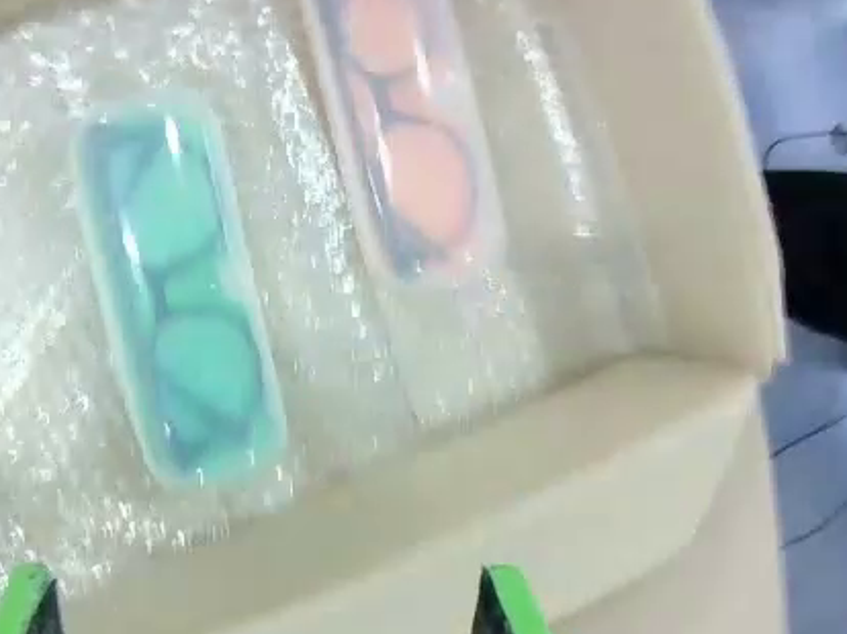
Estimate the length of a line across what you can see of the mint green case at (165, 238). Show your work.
Physical size ≈ 16.3 cm
Edge pixels: (135, 105), (220, 482)
Size in the image = √((220 - 135)² + (482 - 105)²) = 386 px
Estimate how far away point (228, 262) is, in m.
0.29
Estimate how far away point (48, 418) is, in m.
0.30
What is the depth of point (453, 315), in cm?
32.5
